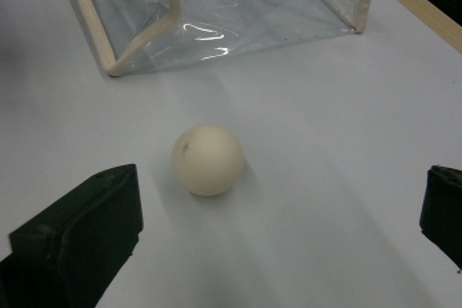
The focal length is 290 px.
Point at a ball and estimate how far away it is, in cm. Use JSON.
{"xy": [208, 159], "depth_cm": 14.3}
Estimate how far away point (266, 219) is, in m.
0.169
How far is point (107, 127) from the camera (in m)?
0.187
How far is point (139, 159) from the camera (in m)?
0.178
